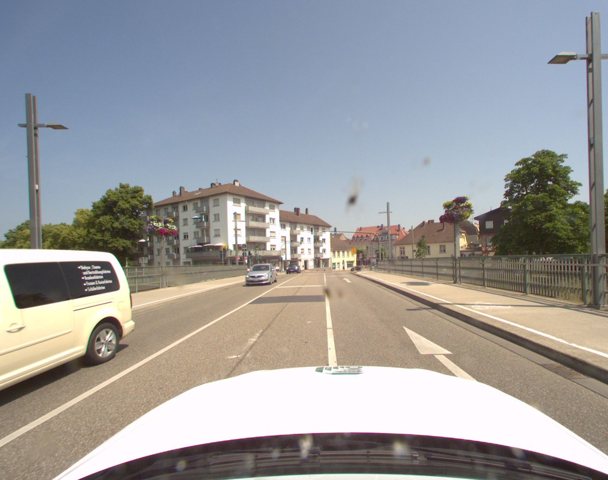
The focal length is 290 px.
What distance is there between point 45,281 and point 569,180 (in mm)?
38435

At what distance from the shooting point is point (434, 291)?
1095 centimetres

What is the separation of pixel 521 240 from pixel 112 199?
64.6m

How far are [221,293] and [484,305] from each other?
12.3 m

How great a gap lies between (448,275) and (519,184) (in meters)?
25.1

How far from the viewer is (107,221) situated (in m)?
56.9

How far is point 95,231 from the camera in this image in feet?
187

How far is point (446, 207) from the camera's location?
1467 cm

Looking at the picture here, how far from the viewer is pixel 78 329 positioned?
14.6 feet

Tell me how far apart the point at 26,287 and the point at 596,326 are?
891 centimetres

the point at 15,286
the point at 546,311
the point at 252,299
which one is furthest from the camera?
the point at 252,299

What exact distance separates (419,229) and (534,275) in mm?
67037

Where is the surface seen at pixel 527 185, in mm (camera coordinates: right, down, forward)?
(24286, -5877, 29419)

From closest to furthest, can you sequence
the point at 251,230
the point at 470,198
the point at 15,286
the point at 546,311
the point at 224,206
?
the point at 15,286 → the point at 546,311 → the point at 470,198 → the point at 224,206 → the point at 251,230

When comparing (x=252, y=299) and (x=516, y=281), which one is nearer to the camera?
(x=516, y=281)

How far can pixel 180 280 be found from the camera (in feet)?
65.5

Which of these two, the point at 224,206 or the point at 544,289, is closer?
the point at 544,289

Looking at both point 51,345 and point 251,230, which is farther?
point 251,230

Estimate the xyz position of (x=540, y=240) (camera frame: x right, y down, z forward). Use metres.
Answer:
(23.35, 0.06, 26.35)

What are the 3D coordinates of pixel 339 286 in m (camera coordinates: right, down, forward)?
(2.08, 2.62, 16.36)

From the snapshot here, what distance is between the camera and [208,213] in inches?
2279

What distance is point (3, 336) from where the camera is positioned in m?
3.48

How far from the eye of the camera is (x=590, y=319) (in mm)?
5270
